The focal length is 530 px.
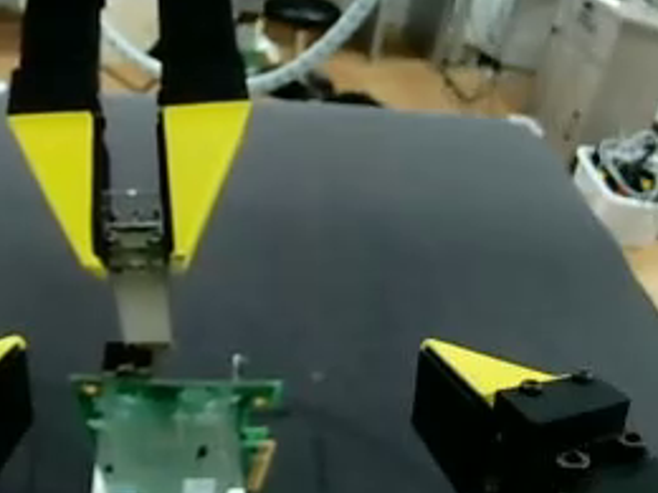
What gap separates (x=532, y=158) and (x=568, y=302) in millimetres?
225

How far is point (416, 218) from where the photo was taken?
47.5cm

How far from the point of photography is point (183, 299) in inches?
14.26

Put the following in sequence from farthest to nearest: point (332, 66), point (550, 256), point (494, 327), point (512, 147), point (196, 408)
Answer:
point (332, 66), point (512, 147), point (550, 256), point (494, 327), point (196, 408)

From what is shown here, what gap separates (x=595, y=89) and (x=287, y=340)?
5.618ft

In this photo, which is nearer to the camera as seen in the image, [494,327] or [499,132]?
[494,327]

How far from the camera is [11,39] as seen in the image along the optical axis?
214.5 cm

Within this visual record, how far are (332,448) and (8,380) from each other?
24.1cm

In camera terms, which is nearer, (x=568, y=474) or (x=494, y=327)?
(x=568, y=474)

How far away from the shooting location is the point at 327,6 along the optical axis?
2004mm

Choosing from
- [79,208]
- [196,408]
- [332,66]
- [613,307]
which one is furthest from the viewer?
[332,66]

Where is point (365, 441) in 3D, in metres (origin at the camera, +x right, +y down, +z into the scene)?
(0.026, 0.119, 0.313)

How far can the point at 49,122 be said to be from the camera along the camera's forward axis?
0.457 feet

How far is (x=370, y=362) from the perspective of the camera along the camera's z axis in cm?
35.5

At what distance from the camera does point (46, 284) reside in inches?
13.42

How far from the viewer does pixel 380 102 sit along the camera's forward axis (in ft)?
7.112

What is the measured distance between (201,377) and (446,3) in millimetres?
2497

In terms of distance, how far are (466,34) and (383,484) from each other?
8.668ft

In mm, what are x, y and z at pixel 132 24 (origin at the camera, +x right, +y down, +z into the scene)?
(-546, -627, 1344)

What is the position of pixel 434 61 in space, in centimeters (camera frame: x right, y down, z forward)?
(56.2, -91.4, 258.9)

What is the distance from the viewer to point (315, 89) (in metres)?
2.063

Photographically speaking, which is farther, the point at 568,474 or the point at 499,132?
the point at 499,132

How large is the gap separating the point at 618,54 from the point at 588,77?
0.492 feet
